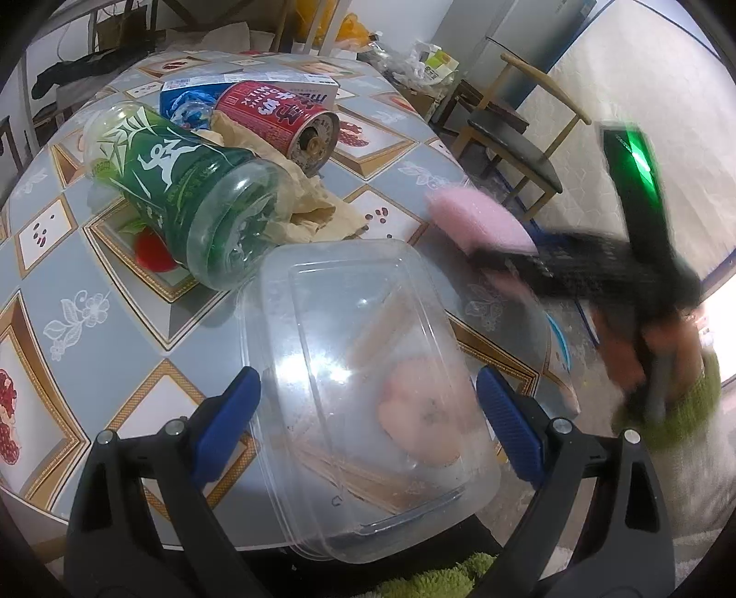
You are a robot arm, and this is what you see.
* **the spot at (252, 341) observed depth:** 14 cm
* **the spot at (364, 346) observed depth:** 16 cm
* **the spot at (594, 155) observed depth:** 97 cm
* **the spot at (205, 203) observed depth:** 10 cm
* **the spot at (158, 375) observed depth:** 11 cm
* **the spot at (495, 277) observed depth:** 18 cm
